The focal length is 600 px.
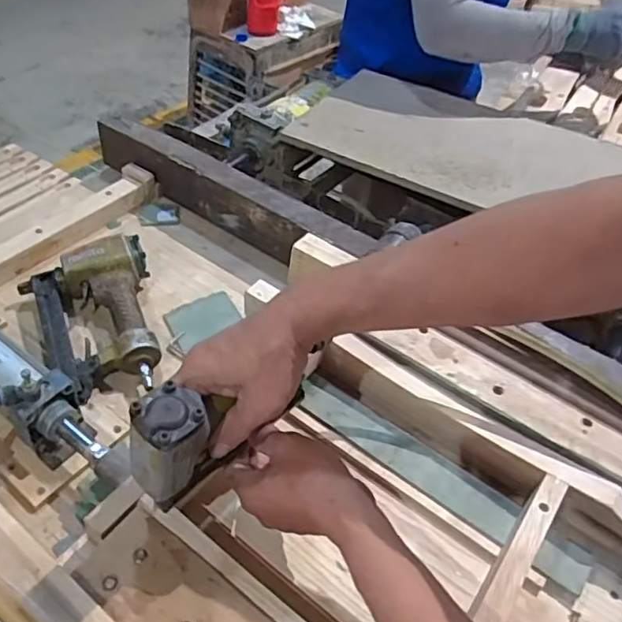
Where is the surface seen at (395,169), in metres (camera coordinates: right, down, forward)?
(0.114, -0.196, 0.845)

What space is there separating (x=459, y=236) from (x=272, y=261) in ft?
1.503

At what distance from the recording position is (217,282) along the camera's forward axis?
80.8 centimetres

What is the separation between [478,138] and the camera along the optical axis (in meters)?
0.919

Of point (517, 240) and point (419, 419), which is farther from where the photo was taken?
point (419, 419)

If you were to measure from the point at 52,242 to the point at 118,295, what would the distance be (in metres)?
0.151

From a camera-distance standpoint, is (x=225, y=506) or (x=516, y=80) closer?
(x=225, y=506)

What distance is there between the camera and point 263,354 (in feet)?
1.402

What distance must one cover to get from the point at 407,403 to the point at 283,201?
1.069ft

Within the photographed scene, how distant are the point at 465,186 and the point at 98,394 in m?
0.548

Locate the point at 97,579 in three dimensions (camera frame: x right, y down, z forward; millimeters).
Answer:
(-169, 212, 452)

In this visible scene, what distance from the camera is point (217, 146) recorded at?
1.013 m

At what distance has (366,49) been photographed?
1.144 meters

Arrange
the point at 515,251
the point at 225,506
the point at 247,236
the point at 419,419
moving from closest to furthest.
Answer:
1. the point at 515,251
2. the point at 225,506
3. the point at 419,419
4. the point at 247,236

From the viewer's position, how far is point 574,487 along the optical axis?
0.577 metres

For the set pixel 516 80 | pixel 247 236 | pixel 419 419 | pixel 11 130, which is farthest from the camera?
pixel 11 130

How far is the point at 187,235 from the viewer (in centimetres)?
88.0

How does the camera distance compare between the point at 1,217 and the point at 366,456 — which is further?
the point at 1,217

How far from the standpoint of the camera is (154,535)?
19.02 inches

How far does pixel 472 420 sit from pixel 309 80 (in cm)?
70.1

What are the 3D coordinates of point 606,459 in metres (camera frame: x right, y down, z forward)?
(0.280, 0.143, 0.605)

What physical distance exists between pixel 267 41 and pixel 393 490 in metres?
1.831

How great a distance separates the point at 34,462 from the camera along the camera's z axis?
0.573 m
